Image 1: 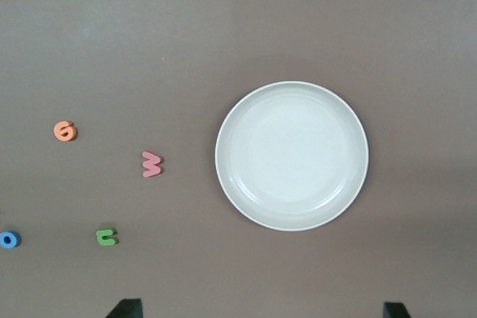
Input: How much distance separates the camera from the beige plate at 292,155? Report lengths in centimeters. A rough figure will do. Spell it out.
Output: Fifty-five centimetres
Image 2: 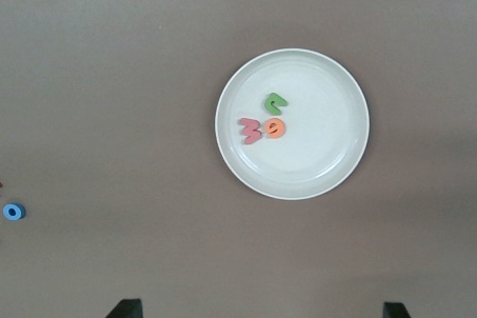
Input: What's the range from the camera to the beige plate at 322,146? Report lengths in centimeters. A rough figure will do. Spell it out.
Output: Fifty-six centimetres
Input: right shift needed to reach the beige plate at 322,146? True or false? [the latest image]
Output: True
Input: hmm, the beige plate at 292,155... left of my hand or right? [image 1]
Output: Right
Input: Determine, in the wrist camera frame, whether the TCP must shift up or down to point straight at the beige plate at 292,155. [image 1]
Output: Up
